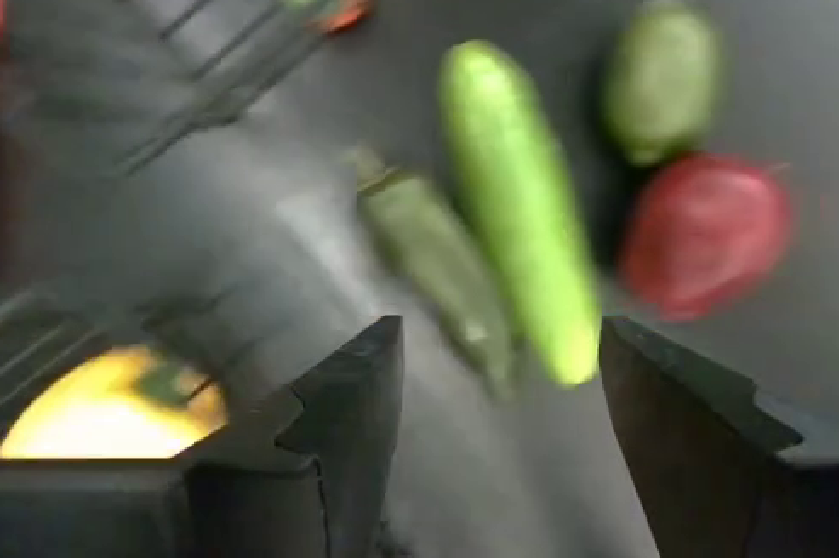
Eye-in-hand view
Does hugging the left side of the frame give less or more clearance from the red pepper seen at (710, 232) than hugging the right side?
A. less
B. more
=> B
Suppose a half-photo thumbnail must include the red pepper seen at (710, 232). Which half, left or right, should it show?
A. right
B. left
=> A
